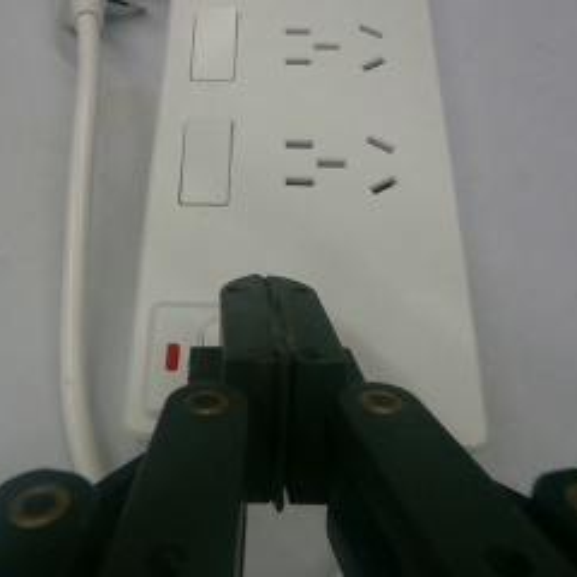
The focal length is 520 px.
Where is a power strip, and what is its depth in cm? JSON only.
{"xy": [301, 193], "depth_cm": 14.5}
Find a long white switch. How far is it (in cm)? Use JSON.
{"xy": [205, 131], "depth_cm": 15.4}
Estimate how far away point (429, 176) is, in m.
0.14
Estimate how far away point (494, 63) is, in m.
0.19
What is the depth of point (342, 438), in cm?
6.9
